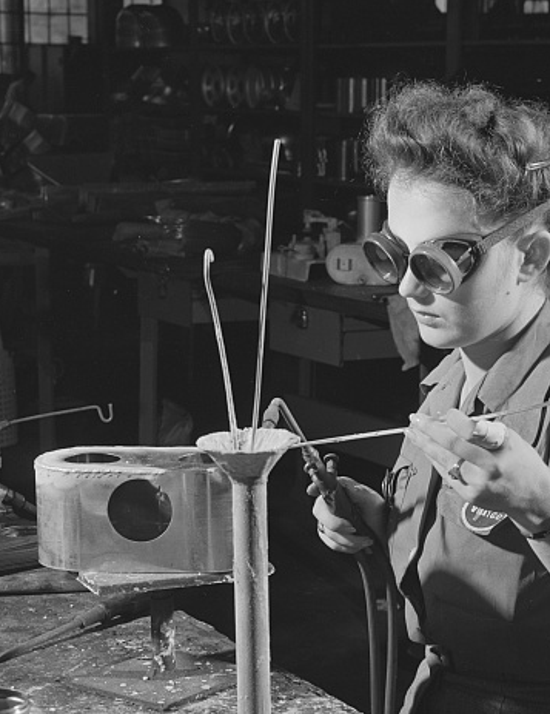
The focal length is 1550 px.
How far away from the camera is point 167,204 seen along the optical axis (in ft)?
14.9

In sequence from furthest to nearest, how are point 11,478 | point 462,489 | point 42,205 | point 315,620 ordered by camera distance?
point 42,205 → point 11,478 → point 315,620 → point 462,489

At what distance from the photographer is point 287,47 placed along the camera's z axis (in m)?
5.71

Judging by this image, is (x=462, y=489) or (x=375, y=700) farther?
(x=375, y=700)

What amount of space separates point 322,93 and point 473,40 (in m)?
0.89

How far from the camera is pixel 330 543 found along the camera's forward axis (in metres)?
1.59

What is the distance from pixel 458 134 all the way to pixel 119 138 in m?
4.32

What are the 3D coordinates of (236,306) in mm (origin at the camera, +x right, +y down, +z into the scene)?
(-60, -78, 2442)

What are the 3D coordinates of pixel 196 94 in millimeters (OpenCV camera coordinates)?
(-277, -923, 5629)

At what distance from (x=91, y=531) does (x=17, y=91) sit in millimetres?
2860

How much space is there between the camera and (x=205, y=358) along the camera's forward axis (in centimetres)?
196

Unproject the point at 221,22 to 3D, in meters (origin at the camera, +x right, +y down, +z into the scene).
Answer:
(-0.20, -1.23, 5.92)

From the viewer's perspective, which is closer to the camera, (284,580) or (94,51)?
(284,580)

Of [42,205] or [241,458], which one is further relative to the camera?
[42,205]

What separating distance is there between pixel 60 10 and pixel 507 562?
4049 millimetres

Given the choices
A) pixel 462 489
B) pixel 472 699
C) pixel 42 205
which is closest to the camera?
pixel 462 489

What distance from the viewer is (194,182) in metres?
4.87

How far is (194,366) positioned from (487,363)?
0.73m

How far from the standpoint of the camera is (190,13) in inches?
225

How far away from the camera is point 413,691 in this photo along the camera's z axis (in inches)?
60.3

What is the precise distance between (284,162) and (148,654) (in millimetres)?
3544

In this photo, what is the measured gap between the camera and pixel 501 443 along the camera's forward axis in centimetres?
112

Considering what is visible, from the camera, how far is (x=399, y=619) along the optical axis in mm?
1673
